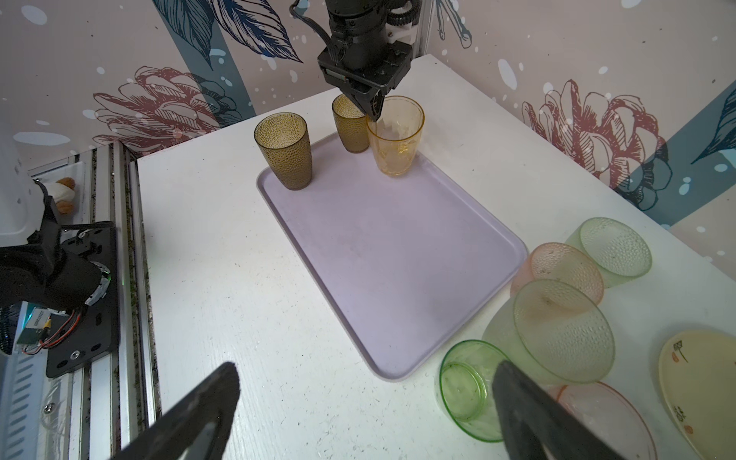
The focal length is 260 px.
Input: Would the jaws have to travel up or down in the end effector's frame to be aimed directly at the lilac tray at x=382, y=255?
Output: For pointing at the lilac tray at x=382, y=255, the required vertical shift in the end effector's frame is down.
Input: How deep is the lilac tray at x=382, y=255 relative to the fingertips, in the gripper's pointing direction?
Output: The forward distance from the fingertips along the gripper's pointing direction to the lilac tray at x=382, y=255 is 25.7 centimeters.
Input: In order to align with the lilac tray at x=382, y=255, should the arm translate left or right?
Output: In the photo, the lilac tray at x=382, y=255 is found to the right of the gripper.
